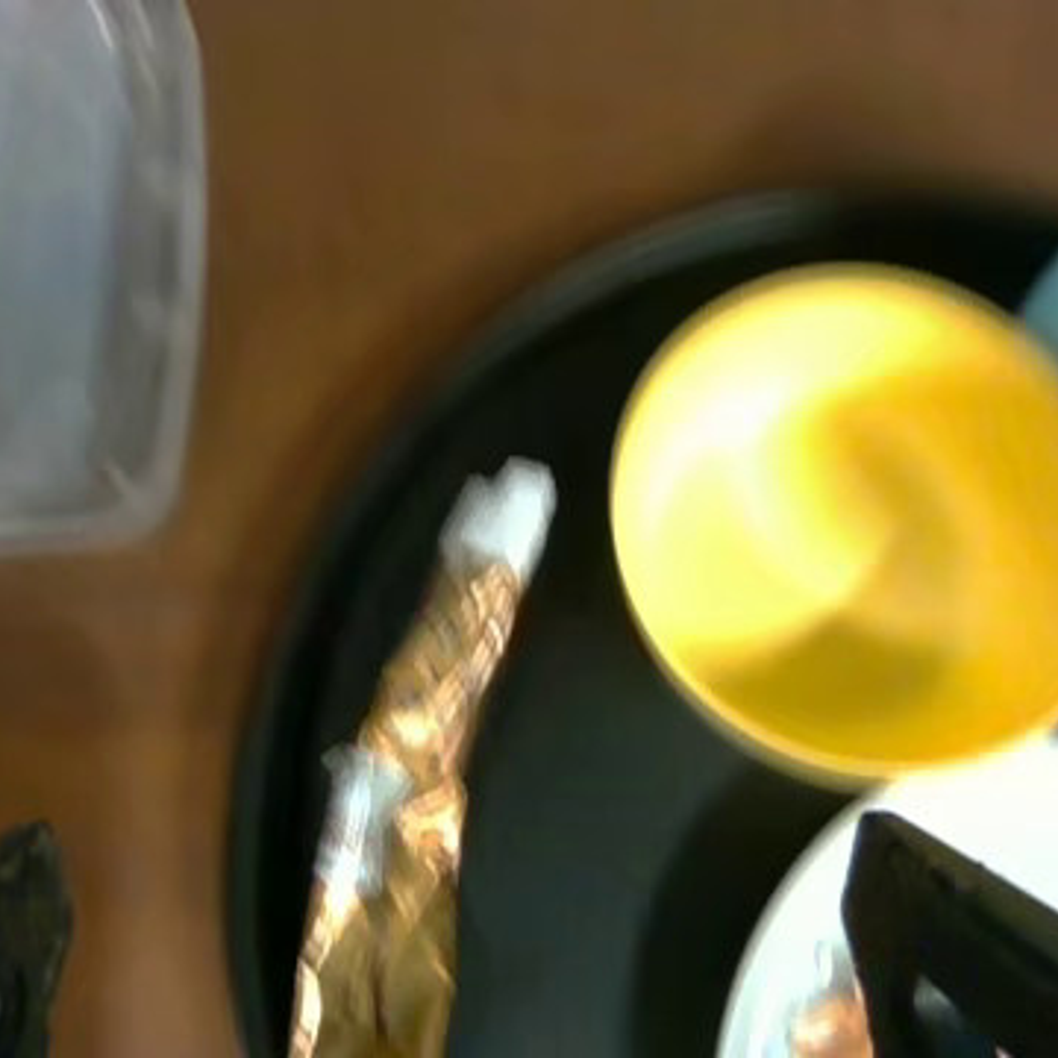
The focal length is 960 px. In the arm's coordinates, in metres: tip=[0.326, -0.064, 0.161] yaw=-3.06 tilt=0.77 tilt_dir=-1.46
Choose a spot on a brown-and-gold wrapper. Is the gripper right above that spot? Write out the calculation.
Brown-and-gold wrapper: pixel (418, 780)
Where the gripper would land: (477, 851)
Offset right in the image: about -0.014 m
Offset up in the image: about 0.017 m
Image right, in the arm's axes = (cos(yaw), sin(yaw)) = (cos(-3.06), sin(-3.06)) = (-0.997, -0.082)
Image up, in the arm's axes = (-sin(yaw), cos(yaw)) = (0.082, -0.997)
Move = offset right * image right + offset up * image up = -0.014 * (-0.997, -0.082) + 0.017 * (0.082, -0.997) = (0.015, -0.016) m
Target = tip + move = (0.326, -0.064) + (0.015, -0.016) = (0.341, -0.080) m
Distance to move = sqrt(0.015^2 + (-0.016)^2) = 0.022 m
Lined up (within 0.02 m)? 0.022 >= 0.02, so no
